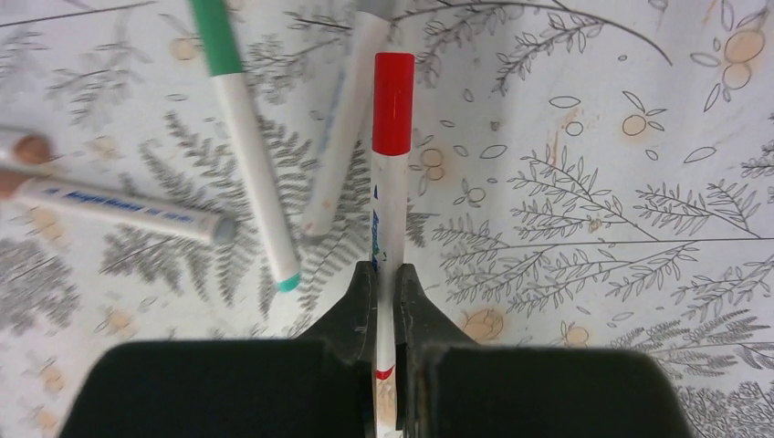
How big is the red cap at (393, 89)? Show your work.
Physical span ≈ 3.0 cm
Edge pixels: (390, 155), (395, 53)
Apparent span = sqrt((395 - 390)^2 + (155 - 53)^2) = 102 px
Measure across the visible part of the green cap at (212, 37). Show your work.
Physical span ≈ 1.1 cm
Edge pixels: (202, 40), (231, 32)
Apparent span = sqrt((231 - 202)^2 + (40 - 32)^2) = 30 px
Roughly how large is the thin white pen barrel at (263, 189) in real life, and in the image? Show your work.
Physical span ≈ 8.6 cm
Edge pixels: (227, 75), (291, 278)
Apparent span = sqrt((291 - 227)^2 + (278 - 75)^2) = 213 px
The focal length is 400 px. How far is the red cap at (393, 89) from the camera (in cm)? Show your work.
Depth = focal length * physical span / apparent span = 400 * 3.0 / 102 = 11.8 cm
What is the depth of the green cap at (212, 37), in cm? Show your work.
Depth = focal length * physical span / apparent span = 400 * 1.1 / 30 = 14.7 cm
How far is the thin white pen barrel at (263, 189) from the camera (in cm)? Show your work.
Depth = focal length * physical span / apparent span = 400 * 8.6 / 213 = 16.2 cm
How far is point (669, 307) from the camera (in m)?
0.177
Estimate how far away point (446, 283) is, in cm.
18.0
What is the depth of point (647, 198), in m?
0.160
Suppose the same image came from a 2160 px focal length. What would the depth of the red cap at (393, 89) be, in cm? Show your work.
Depth = focal length * physical span / apparent span = 2160 * 3.0 / 102 = 63.5 cm
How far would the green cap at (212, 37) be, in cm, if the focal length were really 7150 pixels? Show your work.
Depth = focal length * physical span / apparent span = 7150 * 1.1 / 30 = 262.2 cm
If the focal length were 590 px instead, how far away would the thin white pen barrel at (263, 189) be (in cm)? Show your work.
Depth = focal length * physical span / apparent span = 590 * 8.6 / 213 = 23.8 cm
